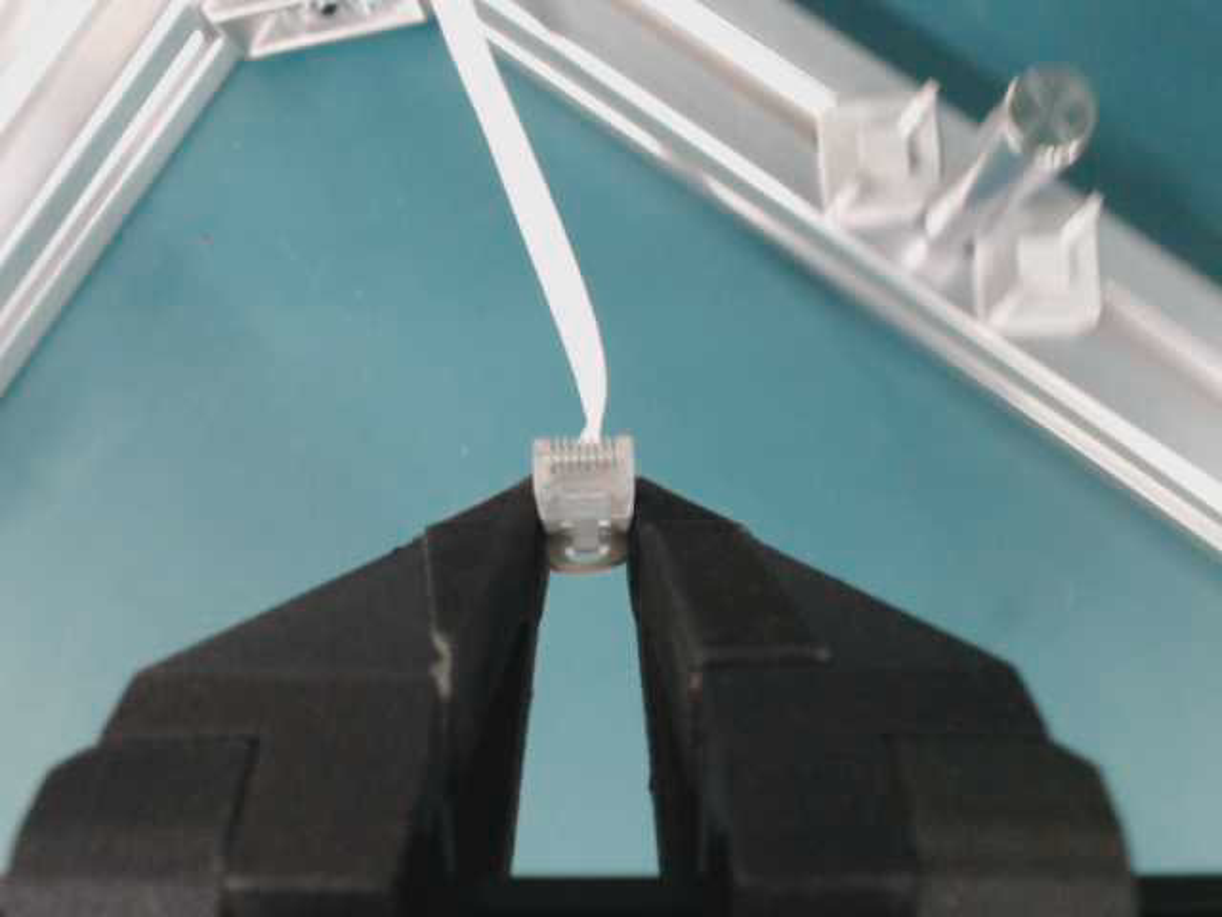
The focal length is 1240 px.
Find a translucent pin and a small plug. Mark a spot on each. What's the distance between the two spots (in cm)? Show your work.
Translucent pin: pixel (1001, 153), depth ~ 18.0 cm
Small plug: pixel (583, 478), depth ~ 14.8 cm
Difference across the image ~ 7.6 cm
Depth difference = 18.0 - 14.8 = 3.2 cm
Straight-line distance = sqrt(difference across the image**2 + depth difference**2) = sqrt(7.6**2 + 3.2**2) = 8.2 cm
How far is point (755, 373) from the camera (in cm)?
24.9
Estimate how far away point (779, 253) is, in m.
0.250
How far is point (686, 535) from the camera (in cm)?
12.1
